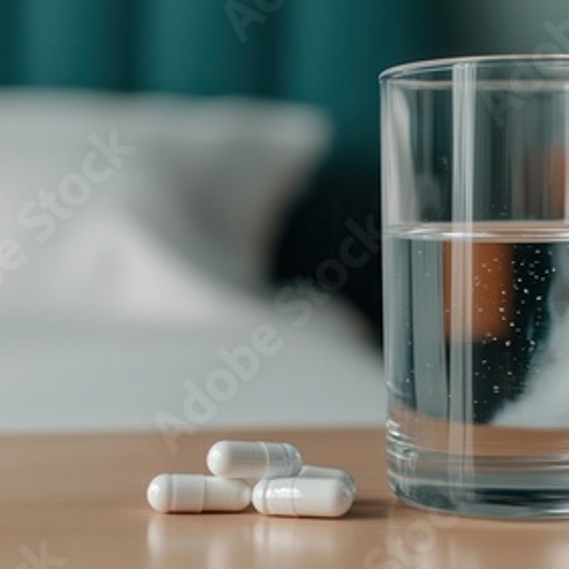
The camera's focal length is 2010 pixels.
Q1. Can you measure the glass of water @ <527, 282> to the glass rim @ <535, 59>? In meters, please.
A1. roughly 0.048 m

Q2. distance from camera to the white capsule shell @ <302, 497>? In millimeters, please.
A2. Depth: 449 mm.

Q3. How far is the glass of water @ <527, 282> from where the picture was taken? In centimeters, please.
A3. The camera is 43.1 cm from the glass of water @ <527, 282>.

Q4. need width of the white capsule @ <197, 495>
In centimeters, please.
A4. Around 0.9 cm, I'd say.

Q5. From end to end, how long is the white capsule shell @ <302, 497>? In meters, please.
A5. Roughly 0.023 m at its longest.

